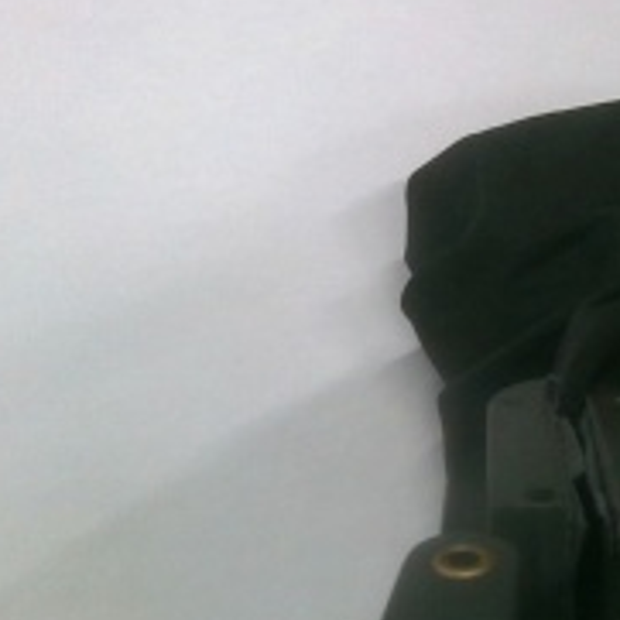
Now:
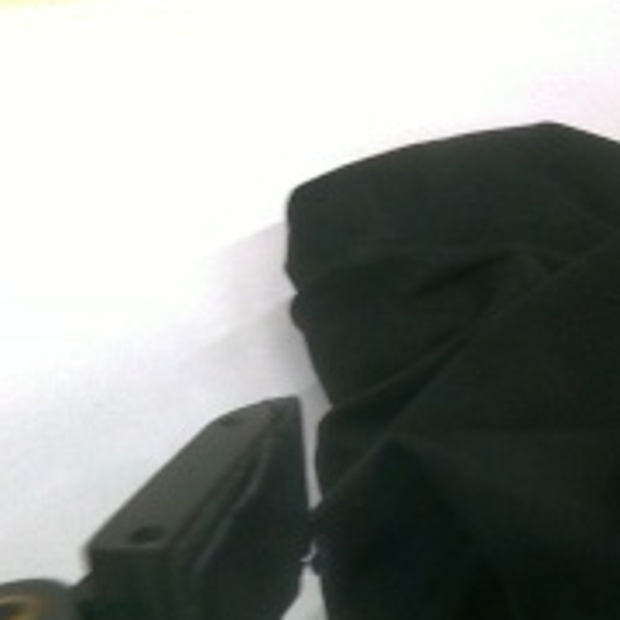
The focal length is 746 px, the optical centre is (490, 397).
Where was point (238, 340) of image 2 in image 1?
[387, 305]
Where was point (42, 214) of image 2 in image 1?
[193, 157]
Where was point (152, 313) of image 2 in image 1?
[302, 270]
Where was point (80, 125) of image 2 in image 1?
[226, 66]
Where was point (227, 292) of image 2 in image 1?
[375, 254]
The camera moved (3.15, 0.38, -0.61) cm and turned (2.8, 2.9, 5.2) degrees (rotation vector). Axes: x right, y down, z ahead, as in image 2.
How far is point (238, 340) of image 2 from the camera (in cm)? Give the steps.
In image 1: (387, 305)
Lens distortion: small
Corrected for the turn = (387, 305) rotated by (-2.8, -2.9, -5.2) degrees = (342, 353)
Parallax in x = 342 - 238 = 104 px
Pixels from centre = 342 - 490 = -148 px
Depth = (focal length × move right - pixels from centre × move ahead) / parallax = (746 × 3.15 - (-148) × (-0.61)) / 104 = (2349.9 - 90.28) / 104 = 2259.62 / 104 = 21.7 cm
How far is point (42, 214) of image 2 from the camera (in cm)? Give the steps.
In image 1: (193, 157)
Lens distortion: small
Corrected for the turn = (193, 157) rotated by (-2.8, -2.9, -5.2) degrees = (134, 221)
Parallax in x = 134 - 42 = 92 px
Pixels from centre = 134 - 490 = -356 px
Depth = (focal length × move right - pixels from centre × move ahead) / parallax = (746 × 3.15 - (-356) × (-0.61)) / 92 = (2349.9 - 217.16) / 92 = 2132.74 / 92 = 23.2 cm
